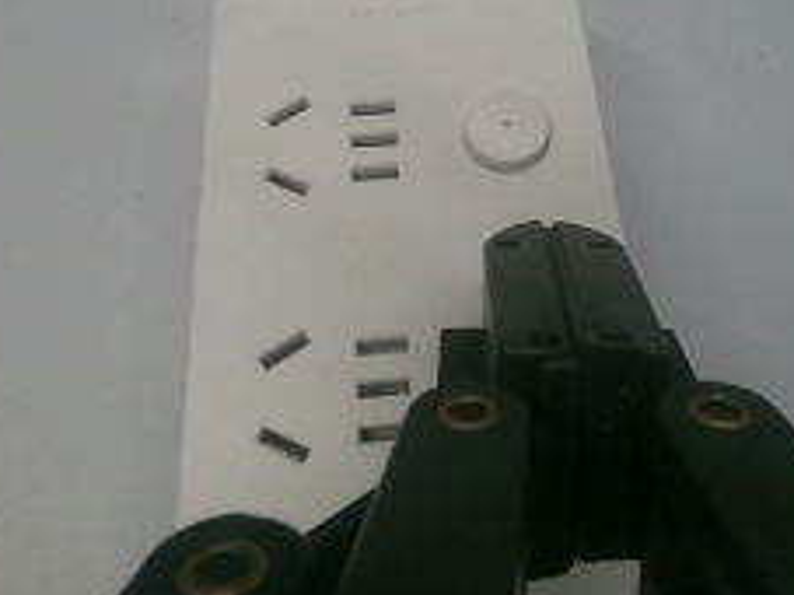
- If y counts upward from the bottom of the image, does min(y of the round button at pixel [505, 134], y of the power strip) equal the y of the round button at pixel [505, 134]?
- No.
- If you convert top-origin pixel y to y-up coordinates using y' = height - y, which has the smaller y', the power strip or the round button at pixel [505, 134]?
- The power strip.
